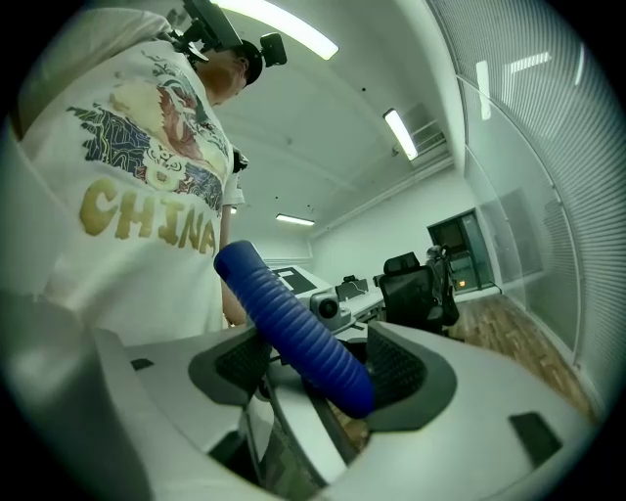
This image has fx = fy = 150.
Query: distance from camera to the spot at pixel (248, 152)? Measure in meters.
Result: Approximately 2.517 meters.
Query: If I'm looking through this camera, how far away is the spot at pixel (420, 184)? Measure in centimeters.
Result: Approximately 322.5 centimeters.
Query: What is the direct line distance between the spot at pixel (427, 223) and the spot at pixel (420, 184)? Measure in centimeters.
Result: Approximately 107.3 centimeters.
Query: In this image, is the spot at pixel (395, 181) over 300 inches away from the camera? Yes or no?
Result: No.
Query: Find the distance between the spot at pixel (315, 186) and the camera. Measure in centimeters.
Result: Approximately 389.1 centimeters.
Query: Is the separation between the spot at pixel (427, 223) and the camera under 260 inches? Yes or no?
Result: Yes.
